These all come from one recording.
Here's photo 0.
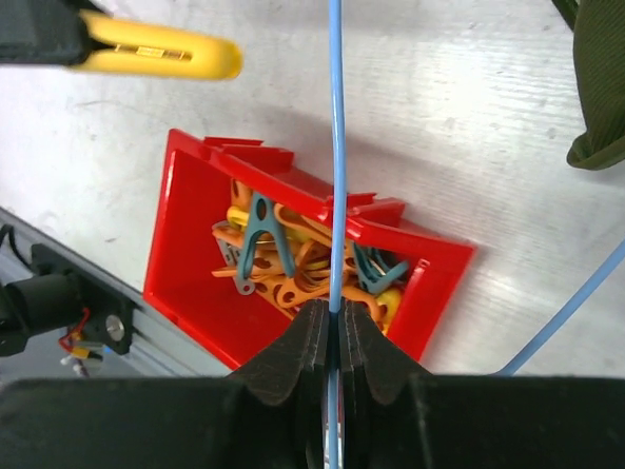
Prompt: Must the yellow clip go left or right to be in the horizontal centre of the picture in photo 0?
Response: right

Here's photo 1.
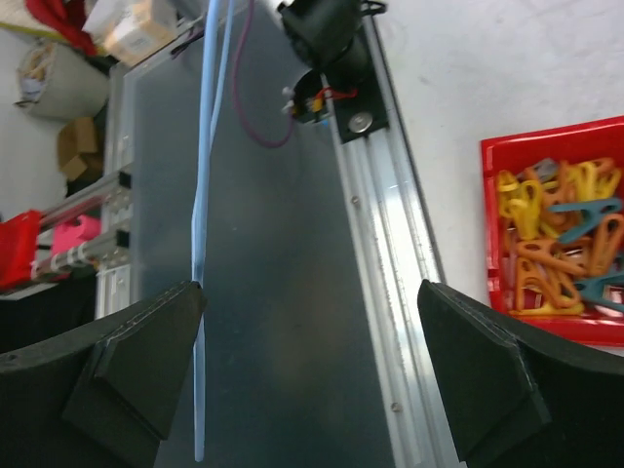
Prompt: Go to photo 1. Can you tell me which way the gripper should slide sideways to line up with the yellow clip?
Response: right

